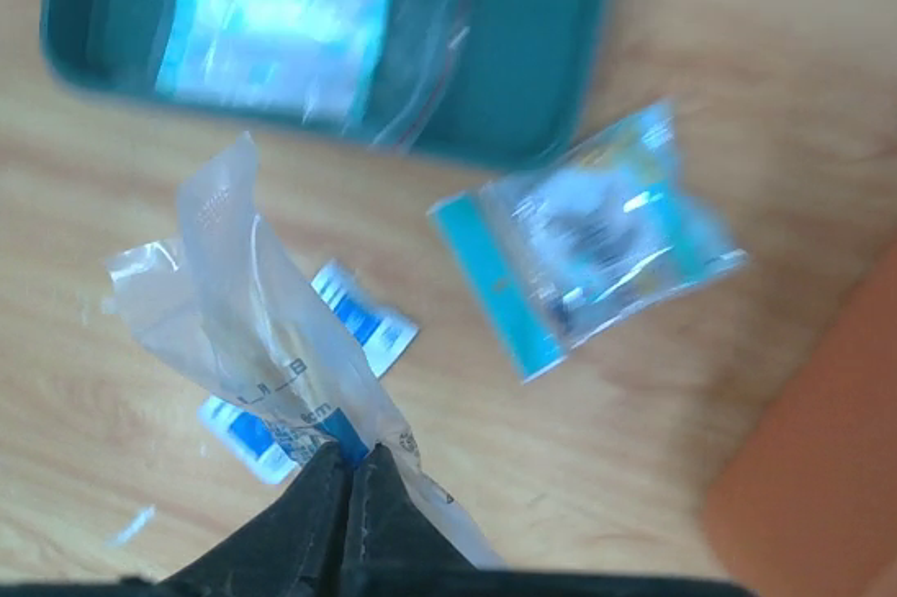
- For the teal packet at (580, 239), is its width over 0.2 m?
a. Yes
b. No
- b. No
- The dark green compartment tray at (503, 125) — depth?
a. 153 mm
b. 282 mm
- b. 282 mm
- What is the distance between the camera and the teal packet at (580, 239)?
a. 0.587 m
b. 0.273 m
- b. 0.273 m
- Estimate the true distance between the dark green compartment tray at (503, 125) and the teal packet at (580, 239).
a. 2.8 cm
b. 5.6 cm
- b. 5.6 cm
